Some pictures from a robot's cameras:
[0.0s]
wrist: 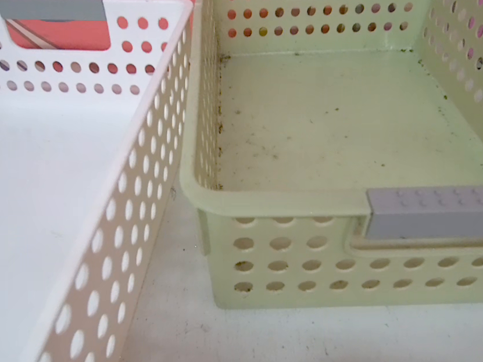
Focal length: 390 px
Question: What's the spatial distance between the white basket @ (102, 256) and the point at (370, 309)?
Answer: Approximately 13.3 cm

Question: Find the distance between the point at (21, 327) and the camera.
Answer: Approximately 18.4 cm

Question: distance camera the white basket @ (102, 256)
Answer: Approximately 13.4 cm

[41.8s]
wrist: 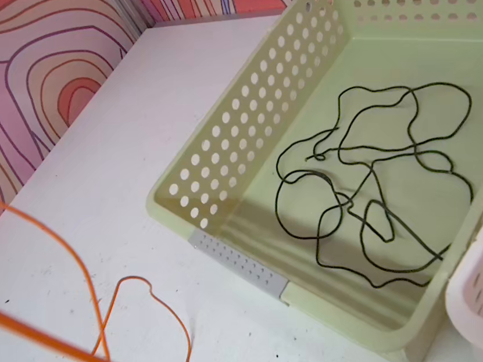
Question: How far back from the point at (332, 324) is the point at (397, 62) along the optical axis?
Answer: Approximately 19.8 cm

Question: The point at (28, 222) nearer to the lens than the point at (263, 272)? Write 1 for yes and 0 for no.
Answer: 0

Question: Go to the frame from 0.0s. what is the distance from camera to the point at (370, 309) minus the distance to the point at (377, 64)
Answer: Approximately -18.0 cm

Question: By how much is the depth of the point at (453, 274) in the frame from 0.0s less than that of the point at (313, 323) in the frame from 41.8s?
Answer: 9.8 cm

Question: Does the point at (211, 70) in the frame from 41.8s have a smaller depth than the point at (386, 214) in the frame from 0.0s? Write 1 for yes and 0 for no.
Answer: 0

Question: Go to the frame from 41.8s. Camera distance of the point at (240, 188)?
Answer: Approximately 36.7 cm

